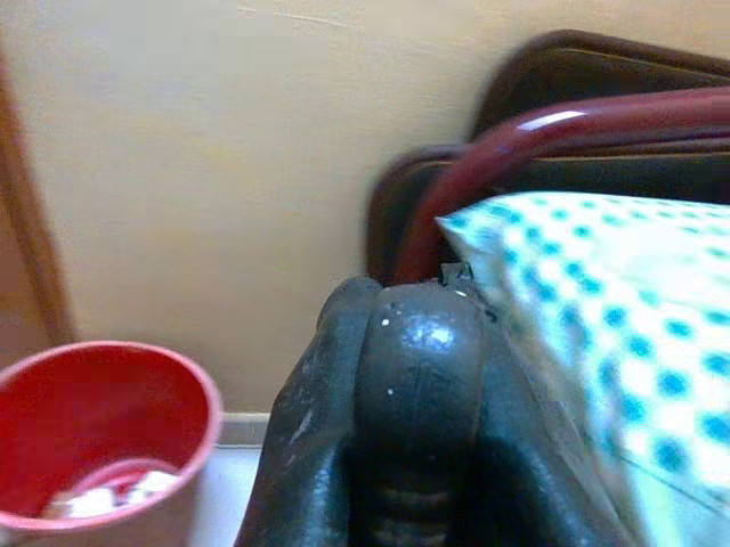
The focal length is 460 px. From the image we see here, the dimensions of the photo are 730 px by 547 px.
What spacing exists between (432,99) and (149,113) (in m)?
0.32

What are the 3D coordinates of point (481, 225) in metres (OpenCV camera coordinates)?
(0.112, -0.039, 0.443)

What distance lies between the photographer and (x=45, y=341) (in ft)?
2.35

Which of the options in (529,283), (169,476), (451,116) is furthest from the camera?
(169,476)

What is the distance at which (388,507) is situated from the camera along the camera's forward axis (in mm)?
60

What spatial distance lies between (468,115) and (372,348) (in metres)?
0.54

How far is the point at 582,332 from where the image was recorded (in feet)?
1.01

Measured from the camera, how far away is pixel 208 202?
0.59m

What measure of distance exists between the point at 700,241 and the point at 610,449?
19.4cm

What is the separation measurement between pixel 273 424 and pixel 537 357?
311 millimetres

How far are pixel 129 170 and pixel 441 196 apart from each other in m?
0.38

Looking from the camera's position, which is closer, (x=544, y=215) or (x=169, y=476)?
(x=544, y=215)

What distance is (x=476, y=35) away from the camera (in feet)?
1.64

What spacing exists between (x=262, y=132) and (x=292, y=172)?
5.9 centimetres

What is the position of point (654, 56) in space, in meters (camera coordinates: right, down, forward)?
(0.324, -0.235, 0.518)

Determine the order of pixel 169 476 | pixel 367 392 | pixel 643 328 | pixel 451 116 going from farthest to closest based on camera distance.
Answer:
1. pixel 169 476
2. pixel 451 116
3. pixel 643 328
4. pixel 367 392

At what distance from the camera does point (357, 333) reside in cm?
6.8

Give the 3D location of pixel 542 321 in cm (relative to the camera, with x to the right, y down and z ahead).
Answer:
(13.0, 4.1, 34.0)

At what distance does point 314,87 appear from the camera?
1.691 feet

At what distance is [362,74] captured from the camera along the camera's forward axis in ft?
1.68

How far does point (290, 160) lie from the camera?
1.850 ft

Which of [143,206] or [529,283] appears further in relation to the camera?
[143,206]
